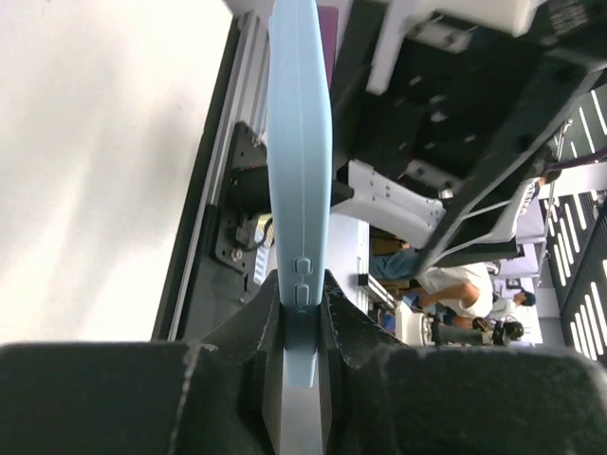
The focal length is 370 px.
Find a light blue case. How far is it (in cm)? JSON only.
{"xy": [300, 128], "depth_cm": 7.2}
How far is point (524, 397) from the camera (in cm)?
3.1
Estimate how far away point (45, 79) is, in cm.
27.9
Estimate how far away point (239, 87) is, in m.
0.517
